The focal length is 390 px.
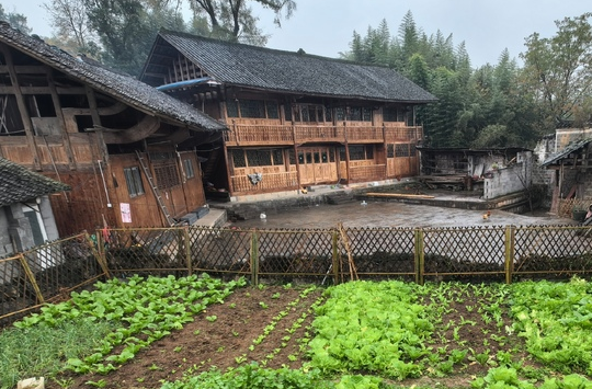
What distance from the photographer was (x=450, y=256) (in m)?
8.73

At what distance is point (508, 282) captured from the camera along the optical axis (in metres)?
8.24

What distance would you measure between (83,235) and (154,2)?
95.6 feet

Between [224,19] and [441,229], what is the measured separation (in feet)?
91.1

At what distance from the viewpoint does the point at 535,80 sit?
85.3ft

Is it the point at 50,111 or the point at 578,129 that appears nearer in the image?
the point at 50,111

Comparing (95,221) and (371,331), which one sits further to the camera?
(95,221)

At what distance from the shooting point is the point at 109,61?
105ft

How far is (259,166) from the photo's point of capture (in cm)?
2109

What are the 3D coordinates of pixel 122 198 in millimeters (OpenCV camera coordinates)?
(-5106, 196, 12535)

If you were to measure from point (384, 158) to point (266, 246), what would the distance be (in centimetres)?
1805

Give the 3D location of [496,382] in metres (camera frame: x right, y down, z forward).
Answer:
(2.57, 2.41, 4.57)

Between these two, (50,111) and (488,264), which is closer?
(488,264)

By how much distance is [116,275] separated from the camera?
1071 centimetres

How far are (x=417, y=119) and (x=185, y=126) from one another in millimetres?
22023

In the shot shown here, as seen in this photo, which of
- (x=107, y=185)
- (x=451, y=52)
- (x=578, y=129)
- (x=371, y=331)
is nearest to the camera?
(x=371, y=331)

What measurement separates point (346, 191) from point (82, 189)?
1427cm

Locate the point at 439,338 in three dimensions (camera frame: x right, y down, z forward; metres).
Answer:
(2.45, 2.43, 6.19)

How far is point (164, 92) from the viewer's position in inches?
834

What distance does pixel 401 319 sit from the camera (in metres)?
6.58

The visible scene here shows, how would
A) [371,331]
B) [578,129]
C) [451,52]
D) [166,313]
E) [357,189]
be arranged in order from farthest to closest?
[451,52], [357,189], [578,129], [166,313], [371,331]

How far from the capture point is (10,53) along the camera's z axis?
38.2ft

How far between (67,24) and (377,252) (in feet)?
137
